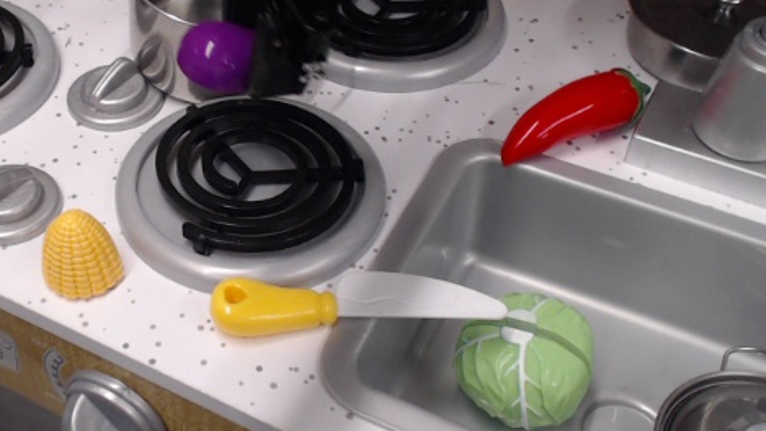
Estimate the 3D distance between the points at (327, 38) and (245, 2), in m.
0.06
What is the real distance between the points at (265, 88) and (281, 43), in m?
0.03
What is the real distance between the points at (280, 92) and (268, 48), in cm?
3.9
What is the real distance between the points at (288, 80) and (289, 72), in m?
0.005
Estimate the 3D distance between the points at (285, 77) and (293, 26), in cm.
4.0
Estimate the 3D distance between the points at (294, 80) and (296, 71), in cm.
0.6
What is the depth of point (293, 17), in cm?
40.4
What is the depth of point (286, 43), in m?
0.41
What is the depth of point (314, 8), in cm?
39.1
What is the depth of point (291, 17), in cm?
40.6
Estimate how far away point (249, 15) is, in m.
0.47
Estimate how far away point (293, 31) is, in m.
0.41
